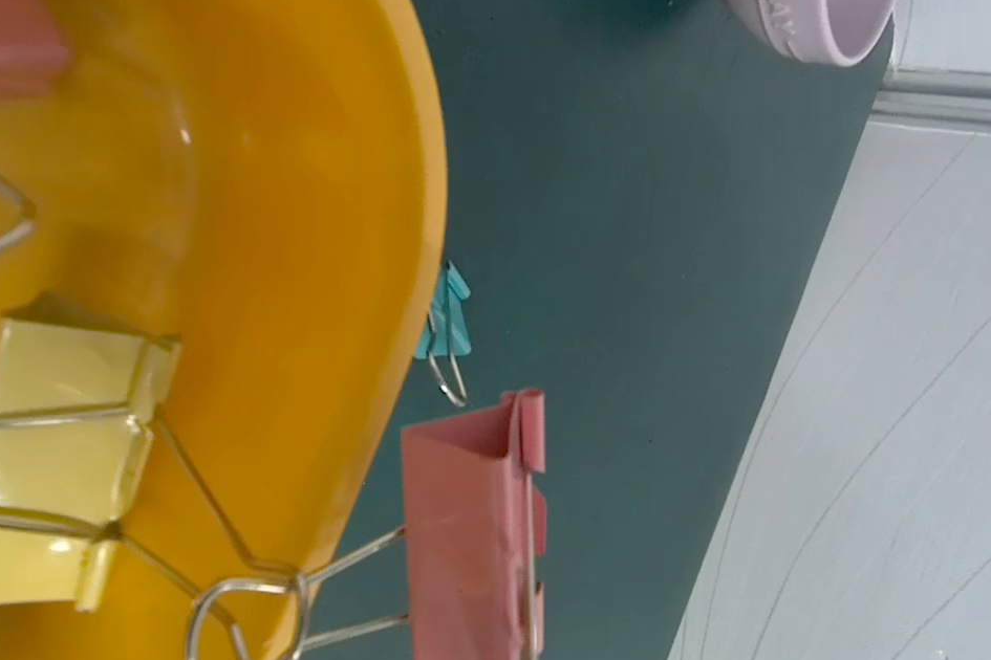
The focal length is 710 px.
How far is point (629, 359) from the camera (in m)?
0.348
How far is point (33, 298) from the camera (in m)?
0.137
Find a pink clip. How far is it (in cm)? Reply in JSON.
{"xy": [465, 545], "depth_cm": 9.7}
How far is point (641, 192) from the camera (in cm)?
31.6
